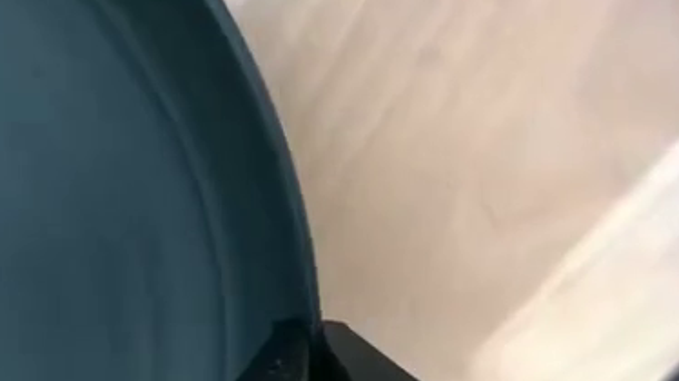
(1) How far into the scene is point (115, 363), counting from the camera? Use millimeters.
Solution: 121 millimeters.
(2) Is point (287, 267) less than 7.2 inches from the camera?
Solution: Yes.
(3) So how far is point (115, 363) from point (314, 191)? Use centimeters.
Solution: 6 centimeters.
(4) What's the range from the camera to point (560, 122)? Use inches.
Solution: 6 inches.
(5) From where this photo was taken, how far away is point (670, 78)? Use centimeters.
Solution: 15 centimeters.
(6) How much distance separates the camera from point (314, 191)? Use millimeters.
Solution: 130 millimeters.
